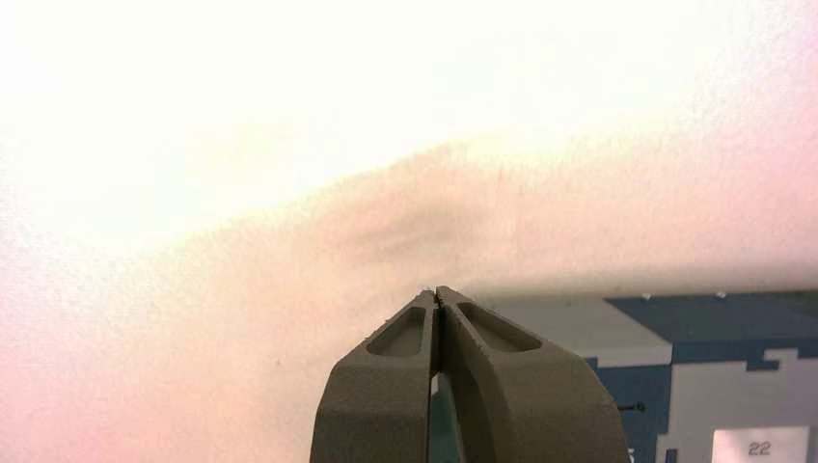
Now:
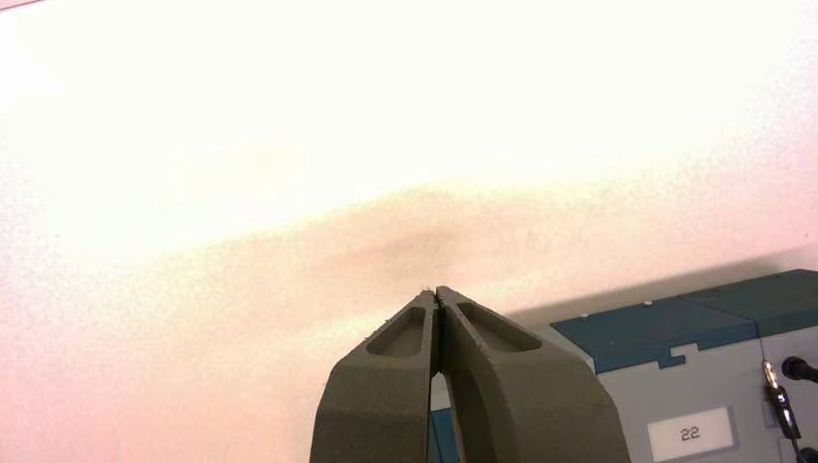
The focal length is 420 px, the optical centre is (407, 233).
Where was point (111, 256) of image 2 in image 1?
[16, 239]
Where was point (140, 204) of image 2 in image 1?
[39, 176]
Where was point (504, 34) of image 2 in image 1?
out of view
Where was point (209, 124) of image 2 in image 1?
[106, 73]
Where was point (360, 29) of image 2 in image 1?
out of view
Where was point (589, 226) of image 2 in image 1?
[571, 160]
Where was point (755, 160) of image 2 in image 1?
[772, 64]
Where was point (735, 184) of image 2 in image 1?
[747, 96]
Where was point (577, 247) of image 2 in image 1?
[557, 186]
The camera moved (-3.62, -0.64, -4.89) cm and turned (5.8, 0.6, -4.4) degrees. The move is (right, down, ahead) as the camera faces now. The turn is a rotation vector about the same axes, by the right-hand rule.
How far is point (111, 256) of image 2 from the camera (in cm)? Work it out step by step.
Match in image 1: (16, 239)
Lens distortion: small
With the camera's turn undone = (16, 239) rotated by (-5.8, -0.6, 4.4) degrees = (6, 251)
Disparity in x = 6 − 111 = -105 px
Pixels from centre = 6 − 407 = -401 px
Depth = (focal length × move right − pixels from centre × move ahead) ÷ disparity = (420 × (-3.62) − (-401) × (-4.89)) ÷ (-105) = (-1520.4 − 1960.89) ÷ (-105) = -3481.29 ÷ (-105) = 33.2 cm
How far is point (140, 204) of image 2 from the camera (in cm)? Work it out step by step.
Match in image 1: (39, 176)
Lens distortion: small
With the camera's turn undone = (39, 176) rotated by (-5.8, -0.6, 4.4) degrees = (39, 190)
Disparity in x = 39 − 140 = -101 px
Pixels from centre = 39 − 407 = -368 px
Depth = (focal length × move right − pixels from centre × move ahead) ÷ disparity = (420 × (-3.62) − (-368) × (-4.89)) ÷ (-101) = (-1520.4 − 1799.52) ÷ (-101) = -3319.92 ÷ (-101) = 32.9 cm
